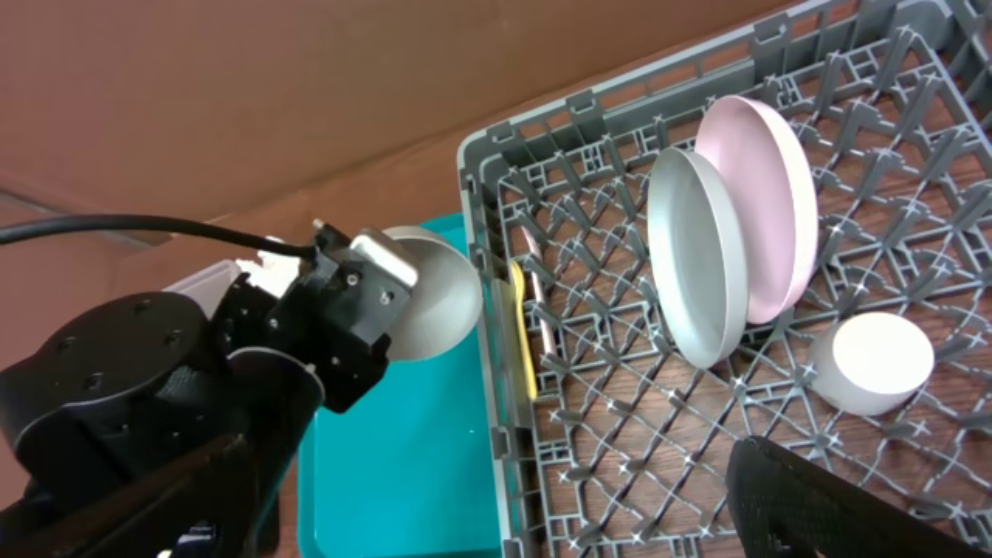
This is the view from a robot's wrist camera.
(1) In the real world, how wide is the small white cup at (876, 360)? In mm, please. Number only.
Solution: 87
